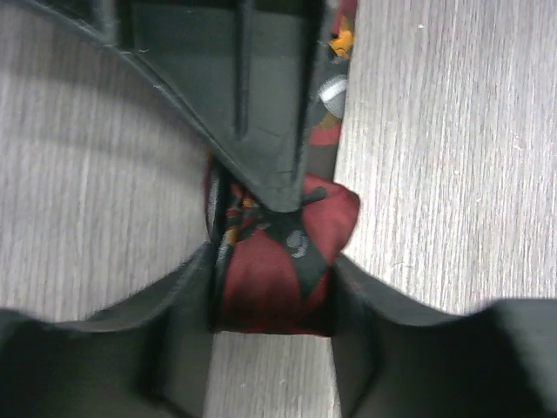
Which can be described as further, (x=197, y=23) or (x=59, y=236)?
(x=59, y=236)

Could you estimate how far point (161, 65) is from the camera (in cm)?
10.1

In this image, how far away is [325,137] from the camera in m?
0.151

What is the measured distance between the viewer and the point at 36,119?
145mm

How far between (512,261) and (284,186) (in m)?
0.136

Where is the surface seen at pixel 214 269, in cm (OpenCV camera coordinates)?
(-2.3, 2.1, 12.4)

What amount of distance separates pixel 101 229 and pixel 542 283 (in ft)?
0.725

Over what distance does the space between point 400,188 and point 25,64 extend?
0.583ft

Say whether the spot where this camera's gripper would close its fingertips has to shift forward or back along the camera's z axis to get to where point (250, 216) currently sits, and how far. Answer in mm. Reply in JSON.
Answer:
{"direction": "back", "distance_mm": 26}

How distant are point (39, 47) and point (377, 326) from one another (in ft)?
0.567

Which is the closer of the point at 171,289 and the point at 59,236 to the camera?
the point at 171,289

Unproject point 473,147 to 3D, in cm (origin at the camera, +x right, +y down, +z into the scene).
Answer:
(10.0, -3.3, 17.4)

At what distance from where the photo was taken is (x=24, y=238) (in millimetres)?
143

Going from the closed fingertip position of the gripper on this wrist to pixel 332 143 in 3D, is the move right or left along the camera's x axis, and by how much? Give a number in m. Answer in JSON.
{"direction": "right", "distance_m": 0.027}

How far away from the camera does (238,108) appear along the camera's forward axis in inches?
4.32

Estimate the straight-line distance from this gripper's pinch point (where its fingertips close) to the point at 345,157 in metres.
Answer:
0.058

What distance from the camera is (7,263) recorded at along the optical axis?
14.1 cm

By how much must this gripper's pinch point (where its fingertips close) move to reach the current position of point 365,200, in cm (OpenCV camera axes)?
(4.5, -2.3, 1.6)

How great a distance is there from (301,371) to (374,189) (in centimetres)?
9.3

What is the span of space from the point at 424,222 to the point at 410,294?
0.119 ft

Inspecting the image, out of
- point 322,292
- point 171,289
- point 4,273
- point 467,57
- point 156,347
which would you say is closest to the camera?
point 156,347

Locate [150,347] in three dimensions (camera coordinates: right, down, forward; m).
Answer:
(-0.024, 0.026, 0.064)

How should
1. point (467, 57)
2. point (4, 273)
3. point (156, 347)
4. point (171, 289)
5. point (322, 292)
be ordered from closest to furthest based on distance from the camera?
1. point (156, 347)
2. point (171, 289)
3. point (322, 292)
4. point (4, 273)
5. point (467, 57)

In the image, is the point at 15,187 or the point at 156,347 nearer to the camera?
the point at 156,347

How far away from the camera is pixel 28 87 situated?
144 mm

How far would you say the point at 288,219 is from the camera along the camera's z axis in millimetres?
121

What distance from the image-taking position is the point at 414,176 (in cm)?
16.9
